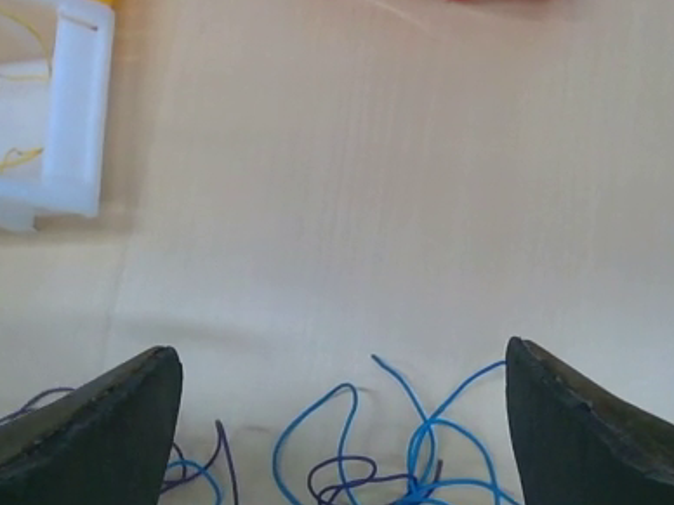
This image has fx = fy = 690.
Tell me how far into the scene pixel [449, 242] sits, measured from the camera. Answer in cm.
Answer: 34.5 cm.
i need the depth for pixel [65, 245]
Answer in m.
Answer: 0.389 m.
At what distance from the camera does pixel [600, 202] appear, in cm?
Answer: 33.4 cm.
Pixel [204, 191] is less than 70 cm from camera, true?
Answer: Yes.
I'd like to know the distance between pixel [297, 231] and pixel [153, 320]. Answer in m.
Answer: 0.090 m.
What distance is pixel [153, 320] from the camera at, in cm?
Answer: 36.7 cm.
